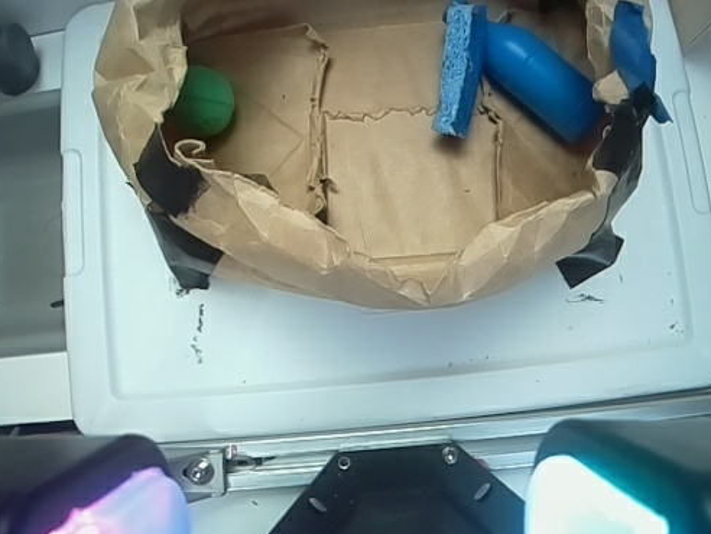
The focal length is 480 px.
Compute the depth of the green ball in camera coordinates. ~0.265 m
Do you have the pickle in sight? no
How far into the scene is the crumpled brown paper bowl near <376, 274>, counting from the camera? ~0.159 m
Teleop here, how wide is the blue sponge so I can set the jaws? ~0.022 m
